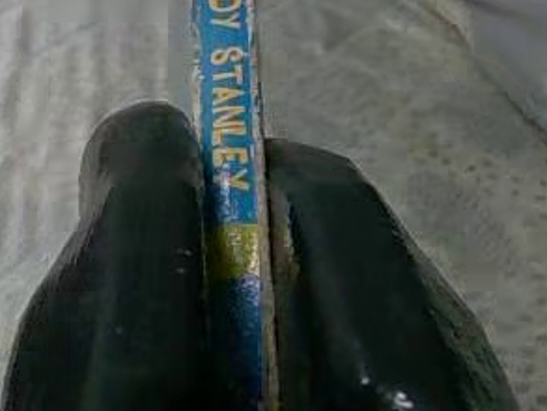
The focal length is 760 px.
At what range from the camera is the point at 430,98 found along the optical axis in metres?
0.679

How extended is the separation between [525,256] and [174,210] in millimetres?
497

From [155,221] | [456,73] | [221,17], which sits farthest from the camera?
[456,73]

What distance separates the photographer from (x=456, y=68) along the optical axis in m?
0.724

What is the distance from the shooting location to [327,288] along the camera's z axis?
67 millimetres

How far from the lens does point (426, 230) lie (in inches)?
21.32

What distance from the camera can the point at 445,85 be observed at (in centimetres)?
69.9

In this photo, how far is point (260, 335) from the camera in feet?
0.252

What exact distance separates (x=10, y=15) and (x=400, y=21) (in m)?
0.402

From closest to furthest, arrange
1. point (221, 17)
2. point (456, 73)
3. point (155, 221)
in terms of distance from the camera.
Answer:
point (155, 221), point (221, 17), point (456, 73)

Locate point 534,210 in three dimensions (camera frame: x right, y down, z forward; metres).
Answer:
(0.184, 0.001, 0.575)

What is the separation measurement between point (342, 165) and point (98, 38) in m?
0.669

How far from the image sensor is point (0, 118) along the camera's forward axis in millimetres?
597

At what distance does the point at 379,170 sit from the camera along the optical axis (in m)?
0.590

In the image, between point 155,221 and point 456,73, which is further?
point 456,73

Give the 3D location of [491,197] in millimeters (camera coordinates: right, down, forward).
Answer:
(157, -8, 581)

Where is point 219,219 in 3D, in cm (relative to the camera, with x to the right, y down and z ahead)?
(-0.6, 0.1, 8.3)

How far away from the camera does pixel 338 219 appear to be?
74 millimetres

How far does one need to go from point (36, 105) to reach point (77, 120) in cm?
4.3

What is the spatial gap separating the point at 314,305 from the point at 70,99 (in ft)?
1.944

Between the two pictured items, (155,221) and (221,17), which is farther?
(221,17)
